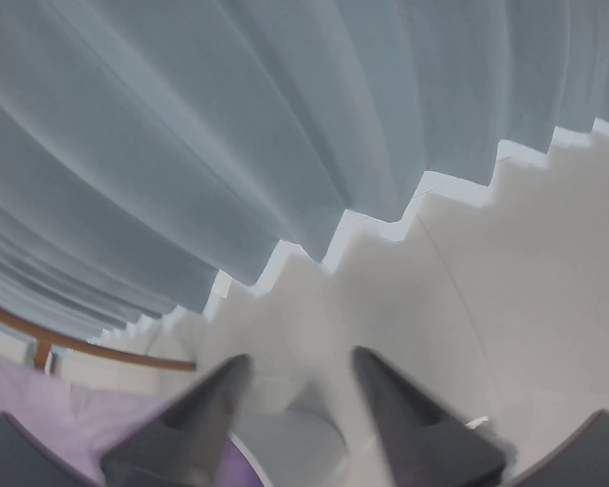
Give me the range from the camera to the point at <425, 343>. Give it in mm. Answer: 300 mm
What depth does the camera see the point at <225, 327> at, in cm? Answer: 53.0 cm
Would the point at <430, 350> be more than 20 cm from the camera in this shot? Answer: yes
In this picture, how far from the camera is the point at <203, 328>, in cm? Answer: 56.5 cm
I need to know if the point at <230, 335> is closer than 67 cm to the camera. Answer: yes
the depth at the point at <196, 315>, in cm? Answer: 60.1 cm
